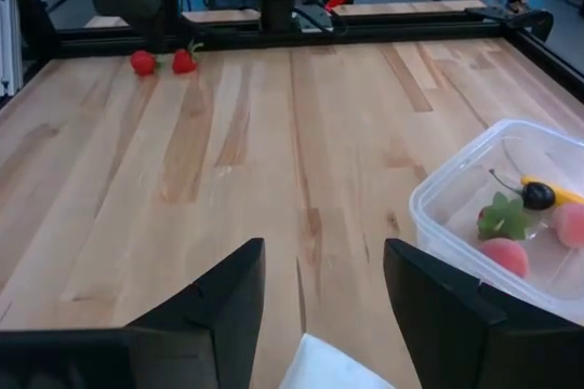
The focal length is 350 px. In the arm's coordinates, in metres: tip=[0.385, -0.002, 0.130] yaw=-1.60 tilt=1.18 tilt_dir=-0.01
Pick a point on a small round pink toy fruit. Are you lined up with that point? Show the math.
Small round pink toy fruit: at (502, 249)
Spot straight below the gripper: (326, 376)
Offset right in the picture ≈ 0.128 m
Offset up in the picture ≈ 0.085 m
Picture right, in the arm's axes = (cos(yaw), sin(yaw)) = (cos(-1.60), sin(-1.60)) = (-0.029, -1.000)
Picture up, in the arm's axes = (-sin(yaw), cos(yaw)) = (1.000, -0.029)
Move = offset right * picture right + offset up * picture up = 0.128 * (-0.029, -1.000) + 0.085 * (1.000, -0.029) = (0.081, -0.130) m
Goal = tip + move = (0.385, -0.002) + (0.081, -0.130) = (0.466, -0.132) m
Distance to move = sqrt(0.081^2 + (-0.130)^2) = 0.153 m
Lined up (within 0.02 m)? 0.153 >= 0.02, so no
